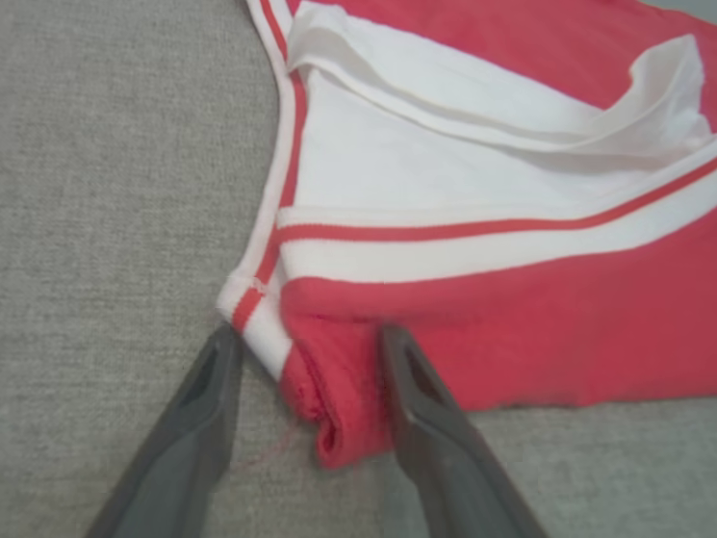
The distance between the camera and the garment at pixel (573, 342) comes out to twelve centimetres.
From the camera's viewpoint, the closer of point (363, 253) and point (691, 421) is point (363, 253).
The camera sees point (517, 62) at a depth of eighteen centimetres.
Point (497, 159) is at a depth of fifteen centimetres.
The extra depth of point (598, 30) over point (1, 313) is thirteen centimetres.
Taking depth into account, the garment at pixel (573, 342) and point (1, 313) are thirteen centimetres apart.
The camera depth at point (537, 354) is twelve centimetres.
